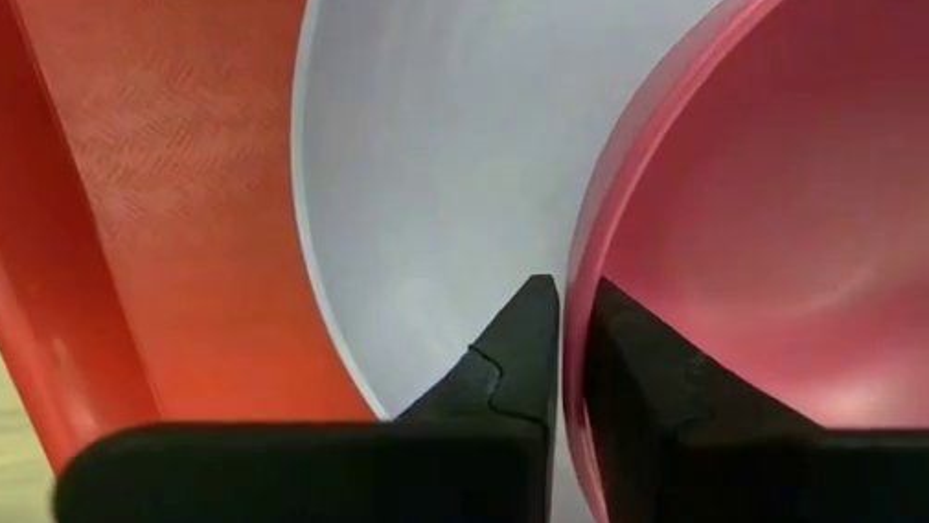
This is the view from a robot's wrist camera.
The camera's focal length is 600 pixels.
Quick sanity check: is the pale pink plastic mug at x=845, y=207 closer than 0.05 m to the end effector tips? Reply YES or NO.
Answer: NO.
